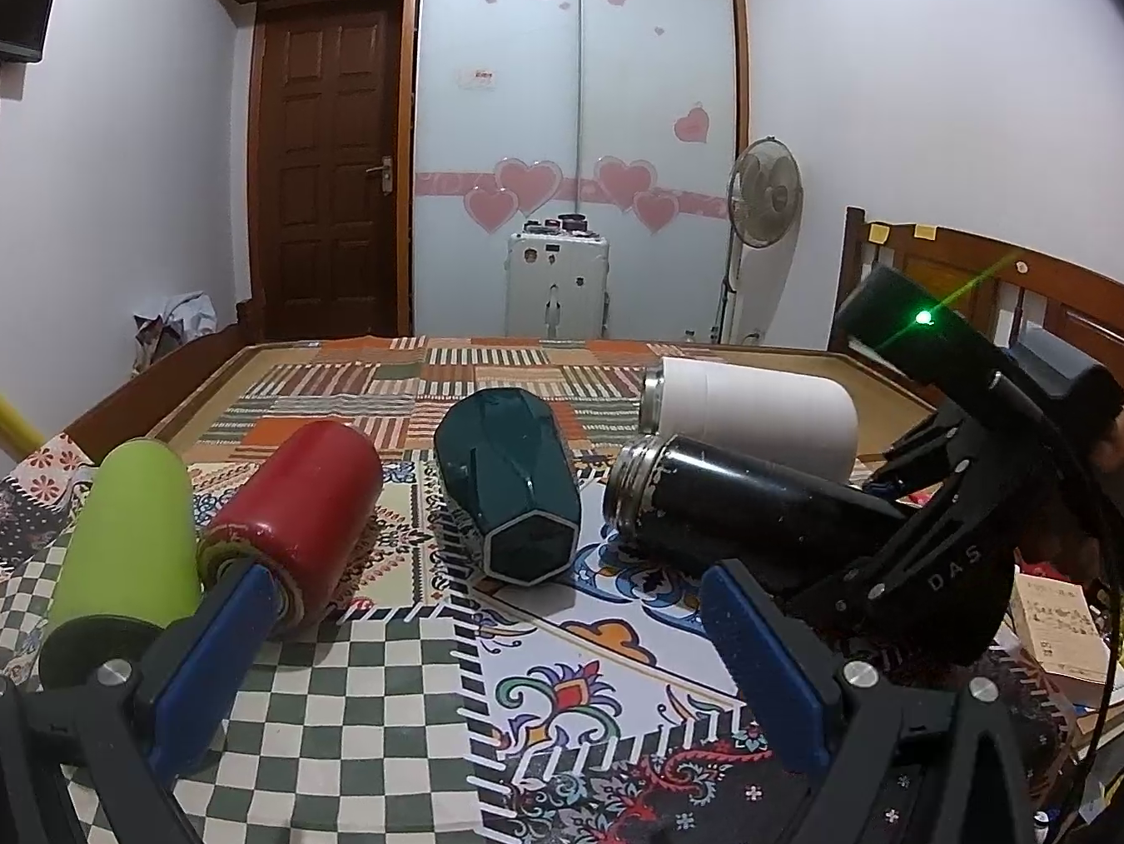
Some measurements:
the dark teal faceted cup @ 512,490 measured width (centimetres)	5.7
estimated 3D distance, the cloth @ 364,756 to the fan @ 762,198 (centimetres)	195.1
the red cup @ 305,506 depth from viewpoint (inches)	7.8
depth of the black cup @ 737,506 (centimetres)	20.5
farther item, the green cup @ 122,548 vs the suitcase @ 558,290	suitcase
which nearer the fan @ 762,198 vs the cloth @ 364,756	cloth
